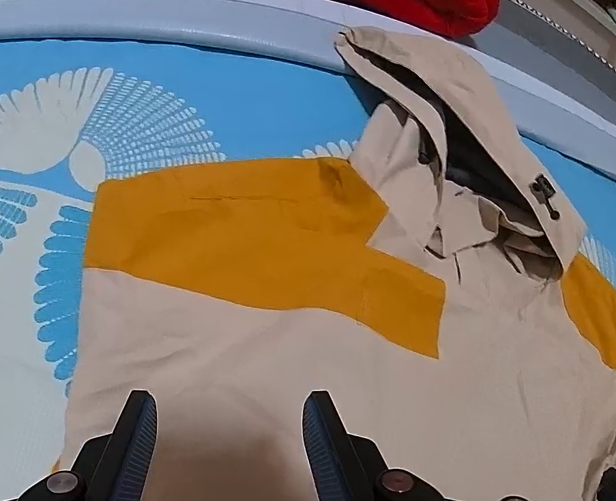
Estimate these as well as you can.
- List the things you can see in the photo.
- There is a beige and mustard hooded jacket, a blue and white patterned sheet, a pale raised edge, a red item and two black gripper fingers.
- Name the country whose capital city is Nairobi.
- Nairobi is the capital of Kenya.
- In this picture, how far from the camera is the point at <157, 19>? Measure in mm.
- approximately 400 millimetres
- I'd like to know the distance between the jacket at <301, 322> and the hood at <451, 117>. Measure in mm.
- approximately 264 millimetres
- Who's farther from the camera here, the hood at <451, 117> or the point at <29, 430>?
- the hood at <451, 117>
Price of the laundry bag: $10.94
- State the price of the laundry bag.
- The laundry bag costs $10.94.
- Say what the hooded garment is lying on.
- a blue and white patterned sheet
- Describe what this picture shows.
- A two-tone jacket is spread out on a patterned sheet, with a gripper's two dark fingers reaching in from the bottom of the view.
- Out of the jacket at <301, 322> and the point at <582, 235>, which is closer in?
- the jacket at <301, 322>
